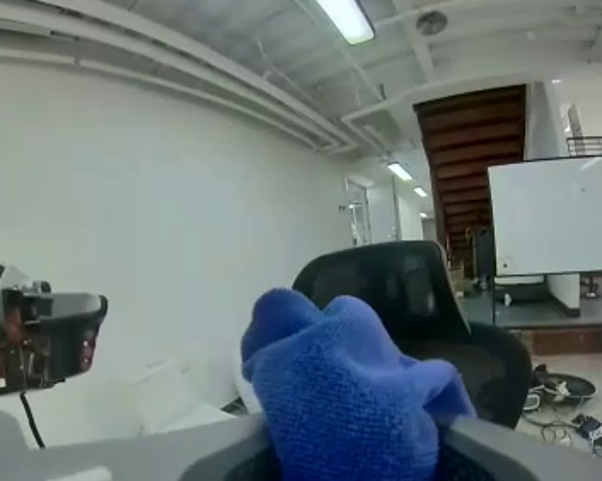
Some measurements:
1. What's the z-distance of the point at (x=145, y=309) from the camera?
It's roughly 1.623 m from the lens.
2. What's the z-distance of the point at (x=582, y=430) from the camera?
It's roughly 0.607 m from the lens.
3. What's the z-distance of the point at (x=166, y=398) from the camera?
It's roughly 1.173 m from the lens.
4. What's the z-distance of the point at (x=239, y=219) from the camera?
It's roughly 2.374 m from the lens.
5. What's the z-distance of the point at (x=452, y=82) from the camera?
It's roughly 2.041 m from the lens.
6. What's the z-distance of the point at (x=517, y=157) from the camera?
It's roughly 2.595 m from the lens.
